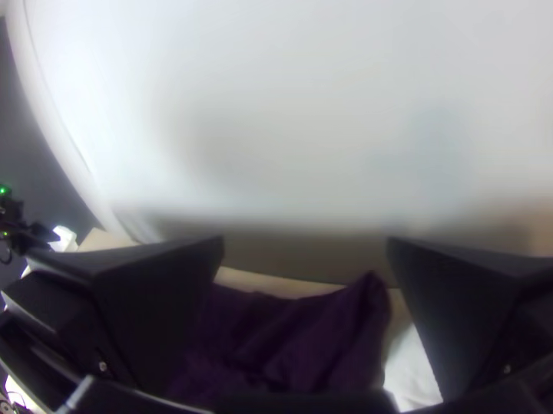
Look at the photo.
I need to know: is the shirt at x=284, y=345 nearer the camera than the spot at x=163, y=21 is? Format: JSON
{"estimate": true}
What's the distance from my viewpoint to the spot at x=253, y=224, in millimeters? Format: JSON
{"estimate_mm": 704}
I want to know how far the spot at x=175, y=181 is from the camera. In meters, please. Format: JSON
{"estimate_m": 0.720}
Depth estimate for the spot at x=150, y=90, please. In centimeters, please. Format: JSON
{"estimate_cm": 51.2}
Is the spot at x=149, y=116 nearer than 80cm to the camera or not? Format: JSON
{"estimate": true}
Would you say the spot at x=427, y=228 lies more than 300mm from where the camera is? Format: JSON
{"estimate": true}
